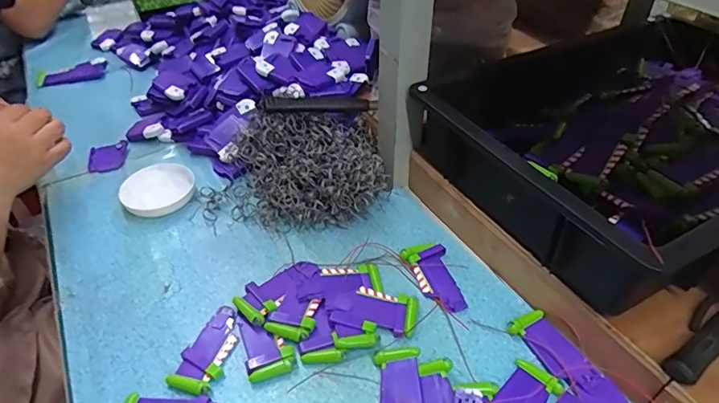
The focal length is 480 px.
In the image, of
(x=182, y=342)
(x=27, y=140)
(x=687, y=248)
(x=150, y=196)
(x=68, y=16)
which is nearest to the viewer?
(x=687, y=248)

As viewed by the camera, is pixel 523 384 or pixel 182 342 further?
pixel 182 342

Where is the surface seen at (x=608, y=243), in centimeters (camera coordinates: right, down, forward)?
(18.7, 3.2, 35.9)

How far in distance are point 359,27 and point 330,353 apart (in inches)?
20.64

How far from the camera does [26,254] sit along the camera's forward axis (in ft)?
2.270

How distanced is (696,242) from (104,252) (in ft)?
1.903

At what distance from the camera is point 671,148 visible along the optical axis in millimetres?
509

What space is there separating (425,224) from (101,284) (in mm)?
374

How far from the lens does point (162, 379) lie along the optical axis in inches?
17.20

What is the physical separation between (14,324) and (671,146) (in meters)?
0.816

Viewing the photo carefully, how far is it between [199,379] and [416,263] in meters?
0.244

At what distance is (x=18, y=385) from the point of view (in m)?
0.584

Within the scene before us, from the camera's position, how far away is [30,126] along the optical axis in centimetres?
54.1

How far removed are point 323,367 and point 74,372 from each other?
234 mm

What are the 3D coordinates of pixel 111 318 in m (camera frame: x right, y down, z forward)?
(-0.257, 0.121, 0.495)

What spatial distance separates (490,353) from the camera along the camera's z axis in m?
0.450

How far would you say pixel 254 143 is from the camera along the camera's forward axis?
0.618m

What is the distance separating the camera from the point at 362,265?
521mm

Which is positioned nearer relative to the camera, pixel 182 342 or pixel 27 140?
pixel 182 342

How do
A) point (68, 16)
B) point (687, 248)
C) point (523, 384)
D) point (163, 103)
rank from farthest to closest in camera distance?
point (68, 16), point (163, 103), point (523, 384), point (687, 248)

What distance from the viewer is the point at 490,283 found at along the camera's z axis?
20.23 inches

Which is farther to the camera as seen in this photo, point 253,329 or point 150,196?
point 150,196

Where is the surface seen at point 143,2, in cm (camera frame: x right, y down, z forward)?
(-49.8, -45.9, 109.8)
